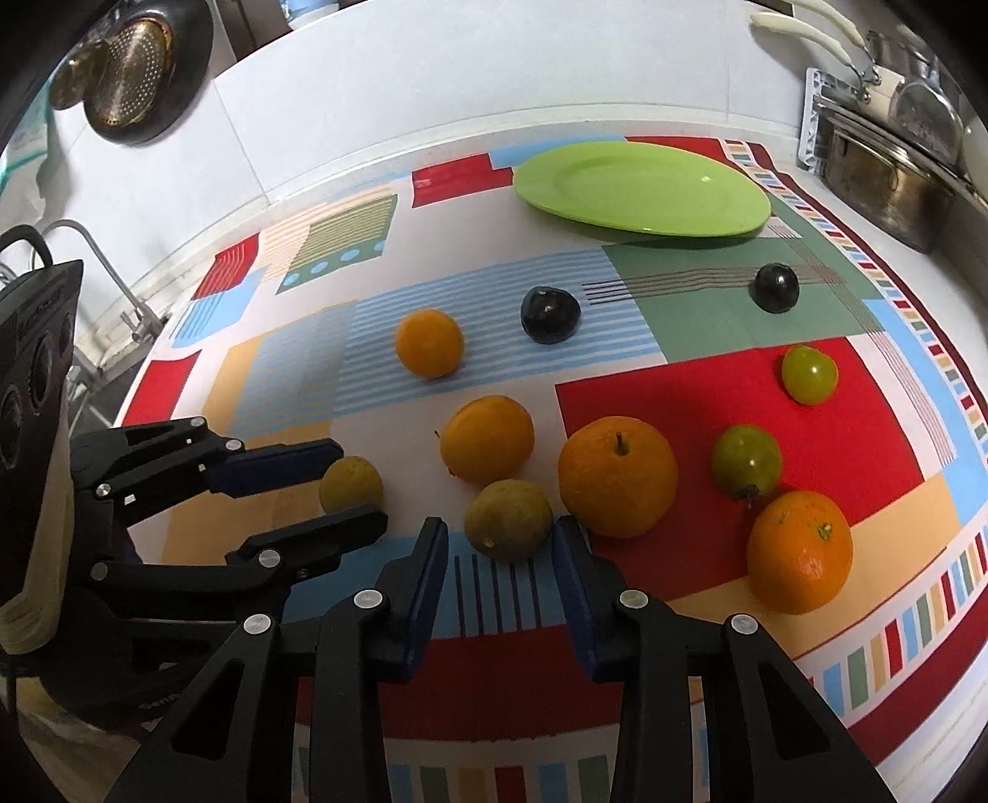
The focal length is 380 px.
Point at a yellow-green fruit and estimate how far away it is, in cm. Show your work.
Pixel: (509, 517)
Edges: (478, 551), (539, 487)
Span in pixels = sqrt((539 - 478)**2 + (551 - 487)**2) = 88 px
True span ~ 2.8 cm
Distance = focal length * true span / span in pixels = 380 * 2.8 / 88 = 12.1 cm
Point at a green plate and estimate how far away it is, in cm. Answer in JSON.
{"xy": [646, 188], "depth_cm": 26.1}
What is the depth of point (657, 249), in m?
0.215
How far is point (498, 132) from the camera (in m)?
0.320
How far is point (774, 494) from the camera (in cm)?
12.0
